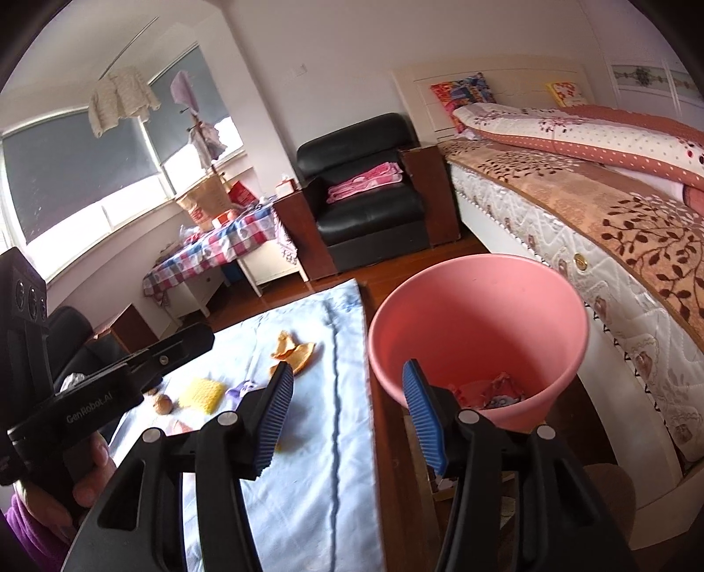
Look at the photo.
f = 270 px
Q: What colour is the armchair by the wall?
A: Black
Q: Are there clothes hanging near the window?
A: Yes, some clothes are hanging near the window.
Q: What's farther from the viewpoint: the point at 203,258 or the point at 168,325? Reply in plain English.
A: The point at 168,325 lies farther out.
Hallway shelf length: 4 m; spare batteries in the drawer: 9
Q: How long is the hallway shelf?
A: 4 m
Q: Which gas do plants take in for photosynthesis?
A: Plants take in carbon dioxide for photosynthesis.
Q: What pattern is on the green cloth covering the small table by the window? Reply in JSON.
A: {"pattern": "checked", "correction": "the cloth is not green; it is mainly red, white and blue"}
